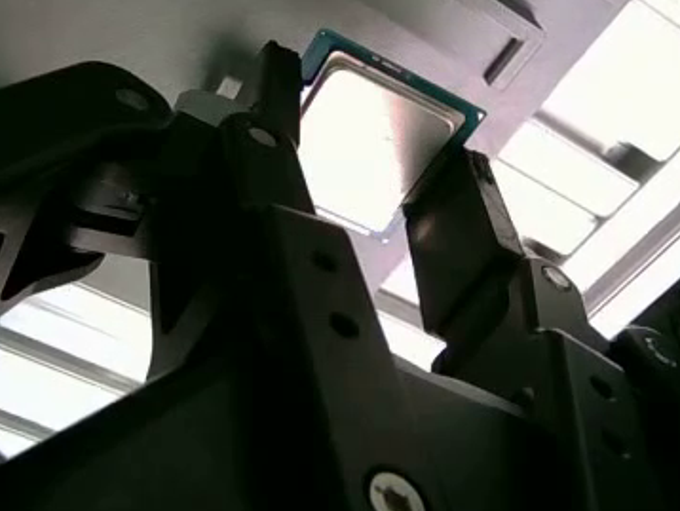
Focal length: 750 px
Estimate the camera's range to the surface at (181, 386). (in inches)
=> 2.9 inches
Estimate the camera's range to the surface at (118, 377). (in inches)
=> 10.5 inches
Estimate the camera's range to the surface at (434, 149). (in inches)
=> 6.0 inches
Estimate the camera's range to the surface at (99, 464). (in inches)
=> 2.5 inches
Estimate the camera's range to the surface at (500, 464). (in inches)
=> 3.3 inches
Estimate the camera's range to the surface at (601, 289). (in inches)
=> 9.7 inches
